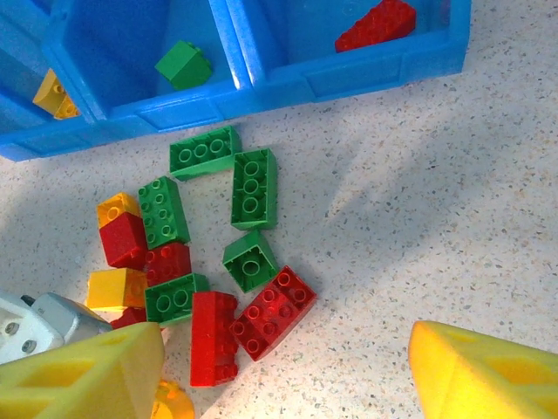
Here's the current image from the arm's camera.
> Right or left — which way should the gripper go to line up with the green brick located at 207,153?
left
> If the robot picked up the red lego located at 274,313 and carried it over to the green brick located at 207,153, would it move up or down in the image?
up
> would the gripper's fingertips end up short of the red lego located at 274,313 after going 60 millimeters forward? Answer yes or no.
Yes.
